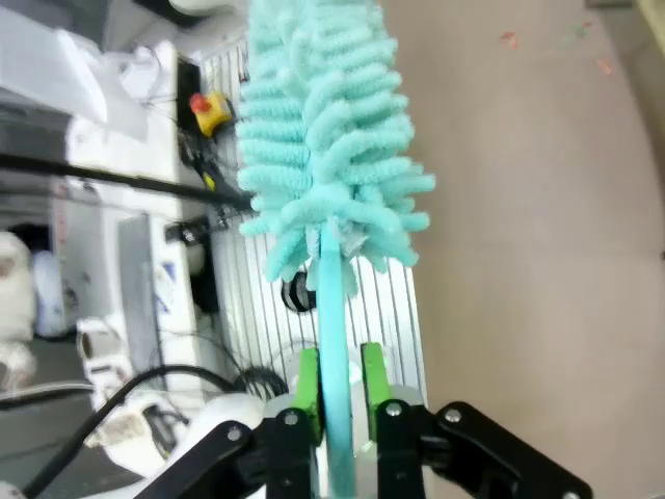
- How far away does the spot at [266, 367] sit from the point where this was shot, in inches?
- 29.4 in
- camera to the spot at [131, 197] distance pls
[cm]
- 87.2 cm
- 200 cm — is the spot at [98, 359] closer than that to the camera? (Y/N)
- Y
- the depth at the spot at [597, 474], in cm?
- 38.4 cm
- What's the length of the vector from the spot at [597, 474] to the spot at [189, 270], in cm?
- 88.0 cm
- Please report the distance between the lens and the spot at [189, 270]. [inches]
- 32.3 in
